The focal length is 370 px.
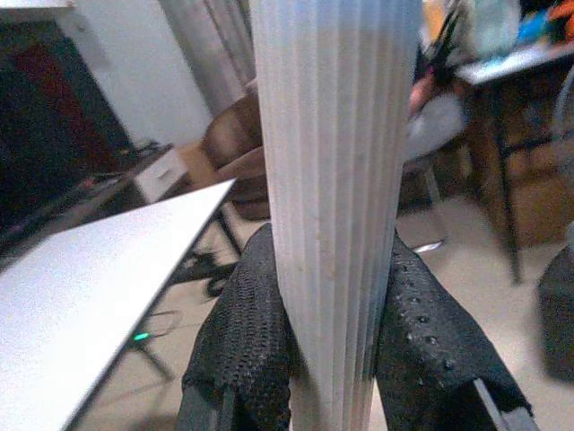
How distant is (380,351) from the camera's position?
72 millimetres

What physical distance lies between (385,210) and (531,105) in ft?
3.510

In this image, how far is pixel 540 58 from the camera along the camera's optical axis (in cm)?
80.5

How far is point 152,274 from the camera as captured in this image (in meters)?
0.646

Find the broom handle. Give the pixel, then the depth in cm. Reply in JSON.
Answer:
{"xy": [334, 180], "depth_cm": 5.4}

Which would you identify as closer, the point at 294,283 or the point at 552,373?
the point at 294,283

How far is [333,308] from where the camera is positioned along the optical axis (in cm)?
6.2

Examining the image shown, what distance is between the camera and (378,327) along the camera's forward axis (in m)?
0.070

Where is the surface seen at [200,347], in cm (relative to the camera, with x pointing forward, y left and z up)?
(6.2, 1.6, -2.3)

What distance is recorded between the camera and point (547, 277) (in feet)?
2.609

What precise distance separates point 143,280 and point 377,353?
2.099 feet

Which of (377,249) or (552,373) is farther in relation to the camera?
(552,373)

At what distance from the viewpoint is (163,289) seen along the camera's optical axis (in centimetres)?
60.3

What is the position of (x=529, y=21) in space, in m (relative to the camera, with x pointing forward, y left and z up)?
(0.926, -0.614, 0.496)

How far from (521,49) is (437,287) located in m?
1.094

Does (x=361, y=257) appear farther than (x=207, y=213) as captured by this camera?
No

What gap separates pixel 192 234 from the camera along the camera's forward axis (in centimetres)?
72.4
